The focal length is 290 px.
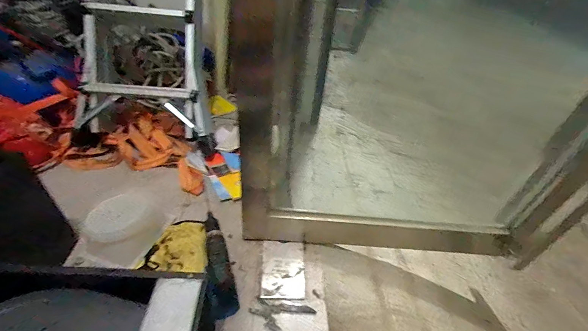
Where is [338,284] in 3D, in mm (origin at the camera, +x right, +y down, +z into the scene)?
(134, 356, 880)

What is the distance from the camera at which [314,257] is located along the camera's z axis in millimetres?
925

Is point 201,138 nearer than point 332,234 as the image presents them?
No

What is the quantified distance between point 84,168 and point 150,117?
12.03 inches

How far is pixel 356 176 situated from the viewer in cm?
138.2

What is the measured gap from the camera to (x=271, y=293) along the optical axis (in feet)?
2.698

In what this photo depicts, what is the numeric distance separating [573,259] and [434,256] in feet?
2.613

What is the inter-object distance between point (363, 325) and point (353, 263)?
187 mm

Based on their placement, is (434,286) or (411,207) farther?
(411,207)

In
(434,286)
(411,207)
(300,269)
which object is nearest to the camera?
(300,269)

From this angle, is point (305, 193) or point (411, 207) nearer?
point (305, 193)

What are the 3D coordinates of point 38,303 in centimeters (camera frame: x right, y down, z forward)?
(-47.9, 26.0, 55.3)

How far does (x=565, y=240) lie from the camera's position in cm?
138.0

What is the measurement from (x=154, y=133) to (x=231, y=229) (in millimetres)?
528

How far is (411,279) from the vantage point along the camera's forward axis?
1021 mm

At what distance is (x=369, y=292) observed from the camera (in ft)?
2.943

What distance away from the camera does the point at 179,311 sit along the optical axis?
481 millimetres

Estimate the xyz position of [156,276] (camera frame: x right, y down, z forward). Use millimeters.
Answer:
(-251, 203, 538)

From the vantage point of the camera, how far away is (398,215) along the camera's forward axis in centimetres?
118.7

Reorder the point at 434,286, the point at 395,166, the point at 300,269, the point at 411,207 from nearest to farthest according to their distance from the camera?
the point at 300,269
the point at 434,286
the point at 411,207
the point at 395,166

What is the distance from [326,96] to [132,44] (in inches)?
45.81

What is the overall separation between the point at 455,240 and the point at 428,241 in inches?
4.41

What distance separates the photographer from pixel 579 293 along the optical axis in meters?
1.344
